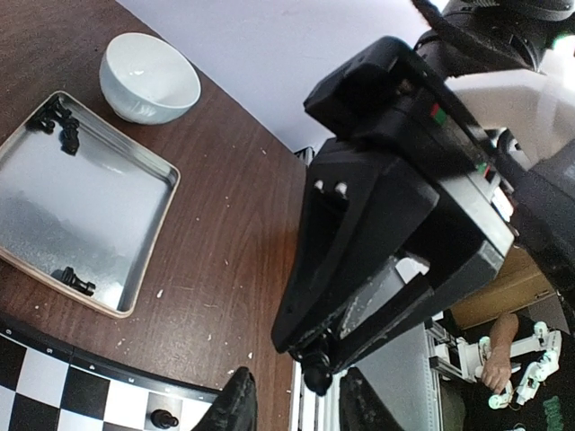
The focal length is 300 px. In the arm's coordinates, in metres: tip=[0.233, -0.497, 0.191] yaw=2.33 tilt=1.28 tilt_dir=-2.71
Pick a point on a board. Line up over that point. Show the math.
Board: pixel (58, 386)
Going straight down, the gripper lands at: (137, 394)
Offset right in the picture ≈ -0.059 m
Offset up in the picture ≈ -0.013 m (measured in the arm's xy plane; from this camera angle, the point appears above the landing spot)
Picture right, in the arm's axes = (cos(yaw), sin(yaw)) = (cos(2.33), sin(2.33)) = (-0.688, 0.725)
Picture up, in the arm's axes = (-sin(yaw), cos(yaw)) = (-0.725, -0.688)
Move = offset right × picture right + offset up × picture up = -0.059 × (-0.688, 0.725) + (-0.013) × (-0.725, -0.688) = (0.050, -0.034) m
New position = tip + move = (0.233, -0.497) + (0.050, -0.034) = (0.283, -0.531) m
Length of the move = √(0.050² + (-0.034)²) = 0.060 m
Lined up before the move (within 0.02 m)? 0.060 ≥ 0.02, so no
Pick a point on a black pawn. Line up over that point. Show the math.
Black pawn: pixel (158, 419)
Going straight down, the gripper lands at: (137, 394)
Offset right in the picture ≈ 0.019 m
Offset up in the picture ≈ -0.016 m
Picture right, in the arm's axes = (cos(yaw), sin(yaw)) = (cos(2.33), sin(2.33)) = (-0.688, 0.725)
Picture up, in the arm's axes = (-sin(yaw), cos(yaw)) = (-0.725, -0.688)
Move = offset right × picture right + offset up × picture up = 0.019 × (-0.688, 0.725) + (-0.016) × (-0.725, -0.688) = (-0.001, 0.025) m
New position = tip + move = (0.233, -0.497) + (-0.001, 0.025) = (0.232, -0.472) m
Length of the move = √((-0.001)² + 0.025²) = 0.025 m
Lined up before the move (within 0.02 m)? 0.025 ≥ 0.02, so no
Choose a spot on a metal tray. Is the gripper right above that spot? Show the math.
Metal tray: pixel (86, 211)
Going straight down, the gripper lands at: (137, 394)
Offset right in the picture ≈ -0.088 m
Offset up in the picture ≈ 0.131 m
Picture right, in the arm's axes = (cos(yaw), sin(yaw)) = (cos(2.33), sin(2.33)) = (-0.688, 0.725)
Picture up, in the arm's axes = (-sin(yaw), cos(yaw)) = (-0.725, -0.688)
Move = offset right × picture right + offset up × picture up = -0.088 × (-0.688, 0.725) + 0.131 × (-0.725, -0.688) = (-0.034, -0.154) m
New position = tip + move = (0.233, -0.497) + (-0.034, -0.154) = (0.199, -0.651) m
Length of the move = √((-0.034)² + (-0.154)²) = 0.158 m
Lined up (within 0.02 m)? 0.158 ≥ 0.02, so no
